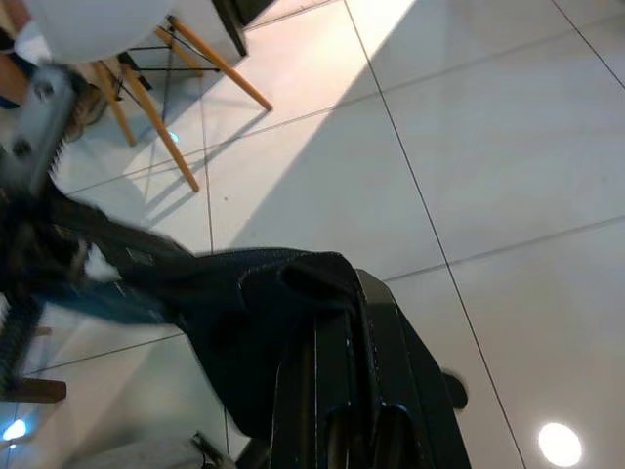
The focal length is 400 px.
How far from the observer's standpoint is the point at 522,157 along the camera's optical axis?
2.986 ft

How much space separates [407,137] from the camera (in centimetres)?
101.7

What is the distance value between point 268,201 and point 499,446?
0.73 m

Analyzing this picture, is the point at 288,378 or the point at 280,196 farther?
the point at 280,196

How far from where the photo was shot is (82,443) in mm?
863

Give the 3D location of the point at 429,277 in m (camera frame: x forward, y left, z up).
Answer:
(0.858, -0.254, -0.109)

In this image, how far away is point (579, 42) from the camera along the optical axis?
100.8 centimetres

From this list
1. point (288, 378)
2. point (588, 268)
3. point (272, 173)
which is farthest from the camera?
point (272, 173)

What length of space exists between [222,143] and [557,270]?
0.91 meters

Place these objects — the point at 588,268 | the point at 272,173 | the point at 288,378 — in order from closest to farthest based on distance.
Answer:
the point at 288,378, the point at 588,268, the point at 272,173

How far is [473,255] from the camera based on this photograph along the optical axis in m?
0.85

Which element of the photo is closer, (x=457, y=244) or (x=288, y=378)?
(x=288, y=378)

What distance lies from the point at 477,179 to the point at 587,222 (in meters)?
0.24

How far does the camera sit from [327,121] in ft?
3.62

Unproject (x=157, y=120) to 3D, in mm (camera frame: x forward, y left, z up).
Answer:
(969, 386, 266)

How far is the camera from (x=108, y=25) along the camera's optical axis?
832mm

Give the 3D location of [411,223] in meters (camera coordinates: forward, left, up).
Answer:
(0.916, -0.230, 0.012)

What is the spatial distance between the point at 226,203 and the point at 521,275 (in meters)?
0.73

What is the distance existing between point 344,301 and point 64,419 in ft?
3.57

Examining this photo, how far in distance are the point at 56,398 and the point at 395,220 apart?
90.0 cm

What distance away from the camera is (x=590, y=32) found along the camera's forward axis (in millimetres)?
1014

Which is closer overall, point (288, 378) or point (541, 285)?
point (288, 378)

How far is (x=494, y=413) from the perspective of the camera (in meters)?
0.73
